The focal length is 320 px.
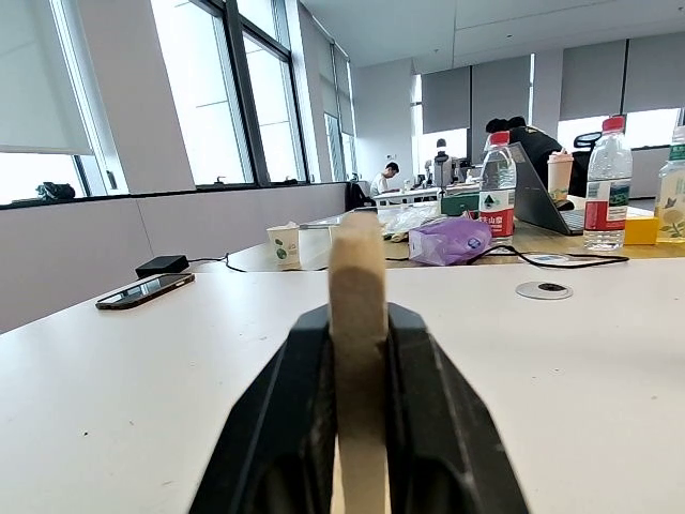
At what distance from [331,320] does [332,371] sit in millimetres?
12

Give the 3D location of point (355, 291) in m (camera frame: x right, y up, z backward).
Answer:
(0.000, -0.002, -0.069)

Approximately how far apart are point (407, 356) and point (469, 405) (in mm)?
14

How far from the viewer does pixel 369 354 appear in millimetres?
73

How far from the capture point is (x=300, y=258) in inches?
25.78

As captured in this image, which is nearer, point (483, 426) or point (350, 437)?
point (483, 426)

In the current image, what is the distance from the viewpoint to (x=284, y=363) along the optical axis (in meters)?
0.068

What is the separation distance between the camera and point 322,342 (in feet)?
0.239

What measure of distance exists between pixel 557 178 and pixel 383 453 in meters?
0.929

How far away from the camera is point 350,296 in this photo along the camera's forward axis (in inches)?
2.72

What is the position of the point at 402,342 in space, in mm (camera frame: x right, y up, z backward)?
(11, -13, -70)

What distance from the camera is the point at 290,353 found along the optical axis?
7.0 centimetres

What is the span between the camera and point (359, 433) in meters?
0.079

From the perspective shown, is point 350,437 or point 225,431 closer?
point 225,431

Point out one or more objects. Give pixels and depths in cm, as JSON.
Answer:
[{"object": "wooden leg", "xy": [359, 290], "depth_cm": 6.9}]

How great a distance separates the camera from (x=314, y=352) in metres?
0.070

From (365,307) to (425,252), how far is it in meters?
0.476
